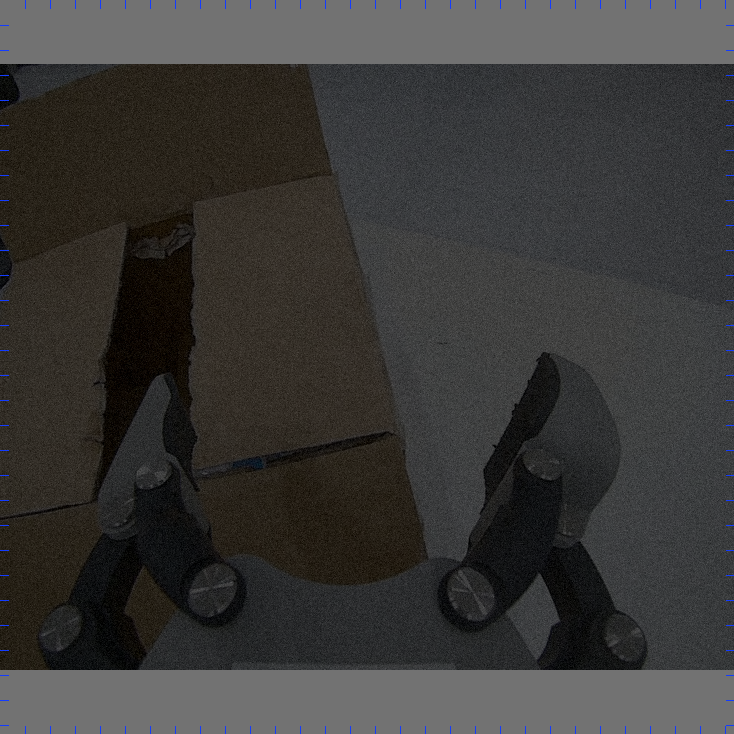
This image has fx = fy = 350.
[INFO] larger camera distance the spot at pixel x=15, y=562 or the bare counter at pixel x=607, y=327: The bare counter at pixel x=607, y=327
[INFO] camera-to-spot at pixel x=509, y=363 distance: 14.9 inches
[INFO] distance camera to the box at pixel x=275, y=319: 9.3 inches
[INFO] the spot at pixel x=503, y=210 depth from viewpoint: 51.7 inches
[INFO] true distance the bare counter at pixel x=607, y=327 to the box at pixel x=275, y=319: 14.0 inches
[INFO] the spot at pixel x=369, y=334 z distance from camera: 8.8 inches
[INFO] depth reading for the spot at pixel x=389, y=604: 2.4 inches
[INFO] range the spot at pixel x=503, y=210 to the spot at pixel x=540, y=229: 6.1 inches
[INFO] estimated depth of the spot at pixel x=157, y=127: 10.6 inches
